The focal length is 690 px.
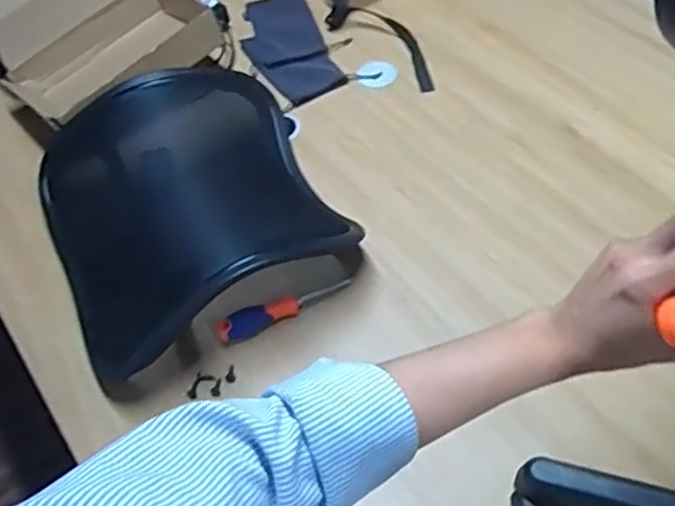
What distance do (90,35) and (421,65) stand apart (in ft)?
1.964

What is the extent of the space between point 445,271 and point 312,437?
21.46 inches

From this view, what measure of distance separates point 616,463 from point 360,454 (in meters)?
0.425

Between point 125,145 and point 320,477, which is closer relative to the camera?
point 320,477

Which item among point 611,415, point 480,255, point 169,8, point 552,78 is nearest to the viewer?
point 611,415

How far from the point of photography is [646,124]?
42.44 inches

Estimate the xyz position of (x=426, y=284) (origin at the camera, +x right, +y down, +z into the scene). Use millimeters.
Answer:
(120, 42, 924)

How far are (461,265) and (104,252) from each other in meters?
0.511

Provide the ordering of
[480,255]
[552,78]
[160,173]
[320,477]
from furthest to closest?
1. [552,78]
2. [160,173]
3. [480,255]
4. [320,477]

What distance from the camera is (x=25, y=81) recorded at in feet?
3.938

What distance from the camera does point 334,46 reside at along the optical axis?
49.21 inches

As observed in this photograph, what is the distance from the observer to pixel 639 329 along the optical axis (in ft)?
1.411

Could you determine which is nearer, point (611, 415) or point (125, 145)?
point (611, 415)

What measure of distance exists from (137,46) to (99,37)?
69mm

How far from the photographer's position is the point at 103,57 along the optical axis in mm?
1266

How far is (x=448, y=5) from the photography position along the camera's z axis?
1309mm

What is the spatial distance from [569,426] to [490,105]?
1.920 feet

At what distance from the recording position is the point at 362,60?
1.215 meters

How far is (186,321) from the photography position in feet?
2.631

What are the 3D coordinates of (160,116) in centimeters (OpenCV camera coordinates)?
(-27.6, -21.3, 107.6)

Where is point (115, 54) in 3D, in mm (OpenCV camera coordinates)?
(-406, -363, 1263)

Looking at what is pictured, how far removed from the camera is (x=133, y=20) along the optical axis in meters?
1.297

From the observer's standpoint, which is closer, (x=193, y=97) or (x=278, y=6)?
(x=193, y=97)
